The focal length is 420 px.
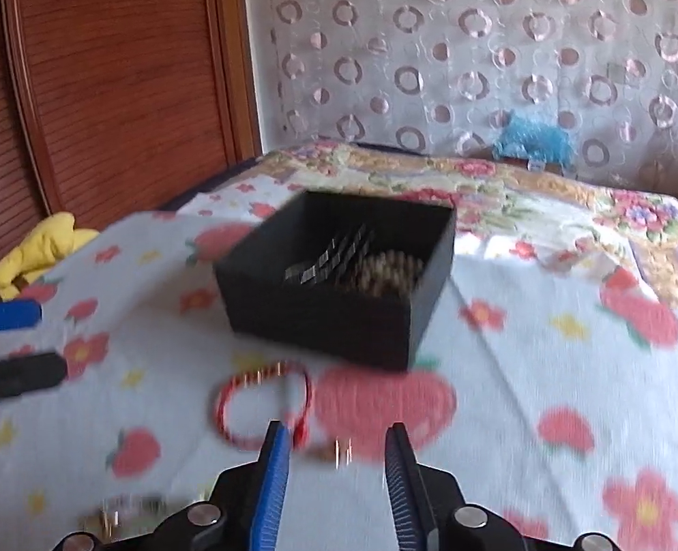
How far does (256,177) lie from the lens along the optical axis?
1.23 meters

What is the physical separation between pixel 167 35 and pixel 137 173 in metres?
0.43

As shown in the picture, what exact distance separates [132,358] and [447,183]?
1.15 meters

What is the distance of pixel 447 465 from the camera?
0.19 m

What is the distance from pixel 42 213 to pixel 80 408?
0.84 metres

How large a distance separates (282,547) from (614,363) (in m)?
0.23

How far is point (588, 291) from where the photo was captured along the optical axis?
29.7cm

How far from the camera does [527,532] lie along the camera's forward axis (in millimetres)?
149

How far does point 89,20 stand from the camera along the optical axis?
76.3 cm

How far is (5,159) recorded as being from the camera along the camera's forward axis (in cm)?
69.5

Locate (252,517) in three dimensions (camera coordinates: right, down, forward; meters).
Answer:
(-0.018, 0.049, 0.075)

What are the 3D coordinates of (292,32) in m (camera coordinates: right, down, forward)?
(-0.247, -1.334, 2.004)

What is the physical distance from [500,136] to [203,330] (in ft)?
6.53

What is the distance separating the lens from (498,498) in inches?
6.56

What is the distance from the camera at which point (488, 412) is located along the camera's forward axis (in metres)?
0.21

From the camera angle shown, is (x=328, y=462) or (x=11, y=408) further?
(x=11, y=408)

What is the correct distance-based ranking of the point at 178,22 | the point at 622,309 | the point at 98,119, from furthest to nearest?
the point at 178,22
the point at 98,119
the point at 622,309

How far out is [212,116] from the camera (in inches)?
50.90

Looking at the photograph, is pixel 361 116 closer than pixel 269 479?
No

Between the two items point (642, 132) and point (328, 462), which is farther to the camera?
point (642, 132)

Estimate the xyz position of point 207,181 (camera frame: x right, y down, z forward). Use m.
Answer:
(-0.407, -0.302, 1.245)

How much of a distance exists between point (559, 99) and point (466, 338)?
1937 mm

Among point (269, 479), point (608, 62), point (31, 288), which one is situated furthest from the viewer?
point (608, 62)
